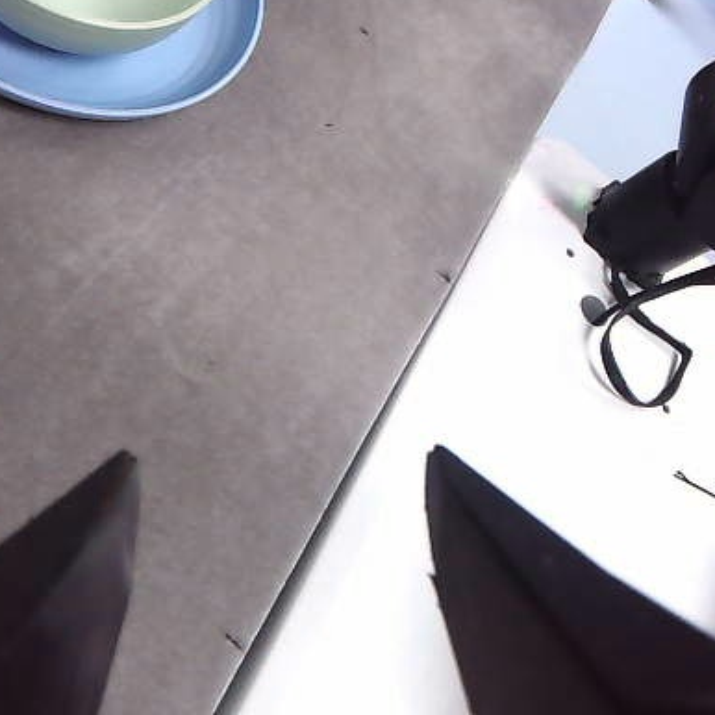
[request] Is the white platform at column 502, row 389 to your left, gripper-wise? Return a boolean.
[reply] False
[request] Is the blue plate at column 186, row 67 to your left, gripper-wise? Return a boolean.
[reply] True
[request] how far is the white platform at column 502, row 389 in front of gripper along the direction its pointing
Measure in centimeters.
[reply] 29.2
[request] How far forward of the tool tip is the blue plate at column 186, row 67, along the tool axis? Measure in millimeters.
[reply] 335
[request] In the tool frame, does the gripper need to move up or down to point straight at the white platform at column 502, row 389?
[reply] down
